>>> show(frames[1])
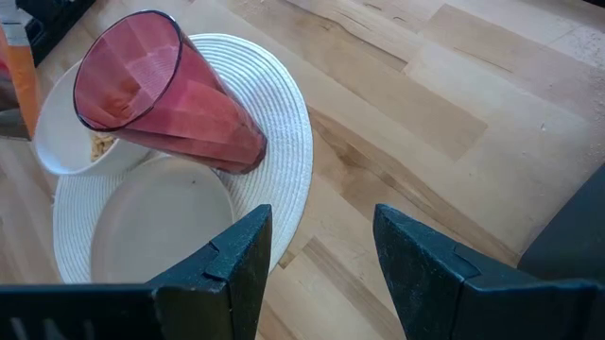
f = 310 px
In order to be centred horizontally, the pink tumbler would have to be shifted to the right.
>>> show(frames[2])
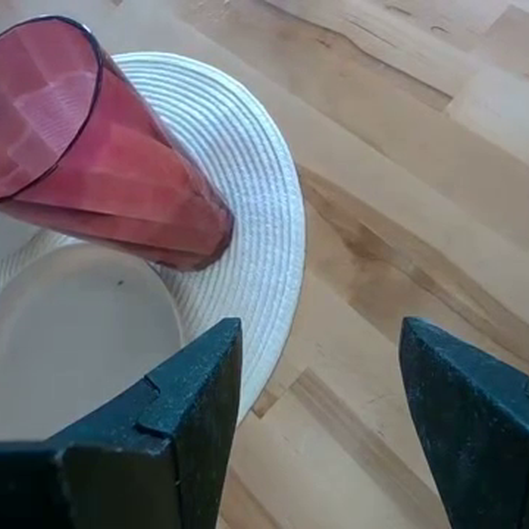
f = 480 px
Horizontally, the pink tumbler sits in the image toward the left.
